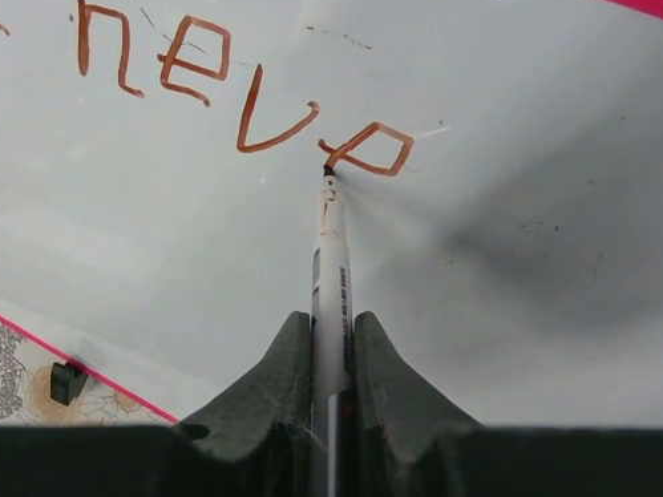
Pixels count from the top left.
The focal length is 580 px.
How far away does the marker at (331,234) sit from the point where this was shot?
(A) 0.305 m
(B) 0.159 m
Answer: B
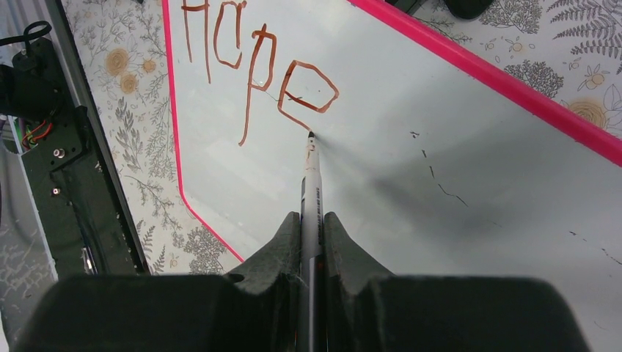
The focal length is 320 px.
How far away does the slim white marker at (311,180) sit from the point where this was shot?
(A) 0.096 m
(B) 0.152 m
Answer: B
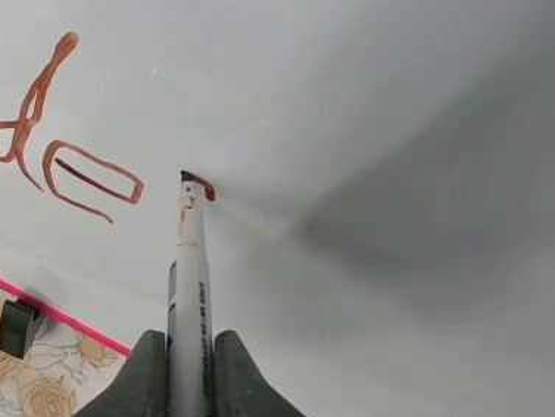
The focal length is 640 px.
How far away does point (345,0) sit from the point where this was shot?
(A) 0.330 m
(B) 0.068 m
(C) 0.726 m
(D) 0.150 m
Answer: D
